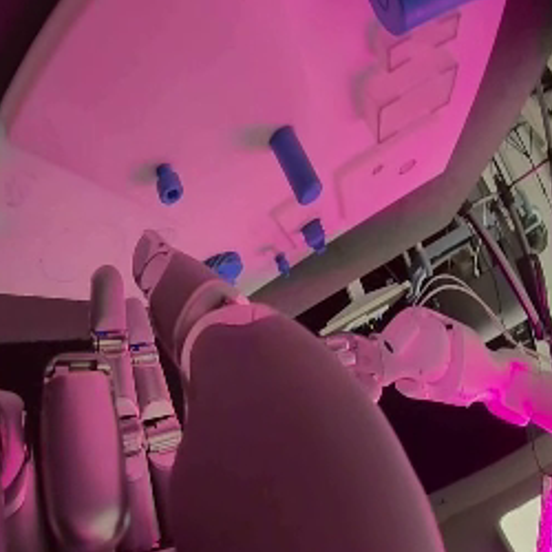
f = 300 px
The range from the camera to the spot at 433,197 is 51 cm.
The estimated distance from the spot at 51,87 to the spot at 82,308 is 21 cm.
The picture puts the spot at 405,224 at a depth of 56 cm.
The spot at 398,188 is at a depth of 37 cm.
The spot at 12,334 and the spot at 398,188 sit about 45 cm from each other.
